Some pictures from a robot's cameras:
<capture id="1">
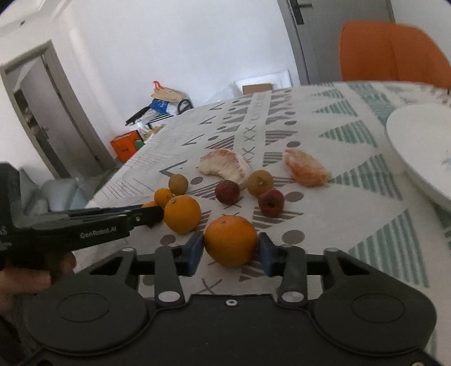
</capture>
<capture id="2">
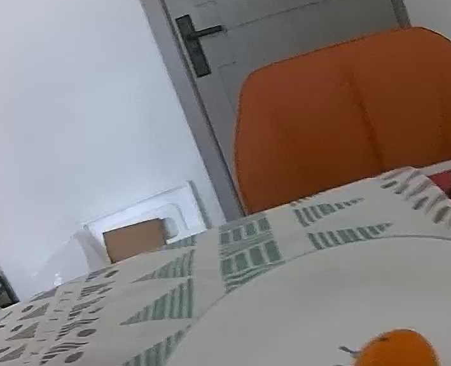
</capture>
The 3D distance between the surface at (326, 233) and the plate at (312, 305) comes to 0.141 m.
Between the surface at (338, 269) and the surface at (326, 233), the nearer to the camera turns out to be the surface at (338, 269).
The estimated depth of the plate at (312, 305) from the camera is 0.299 m.
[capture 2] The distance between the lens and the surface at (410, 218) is 0.400 m.
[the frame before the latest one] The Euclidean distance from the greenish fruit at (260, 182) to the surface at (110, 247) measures 0.198 m.
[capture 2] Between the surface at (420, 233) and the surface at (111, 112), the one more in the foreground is the surface at (420, 233).
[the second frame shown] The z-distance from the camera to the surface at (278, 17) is 1.640 m.
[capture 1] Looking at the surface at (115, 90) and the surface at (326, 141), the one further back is the surface at (115, 90).
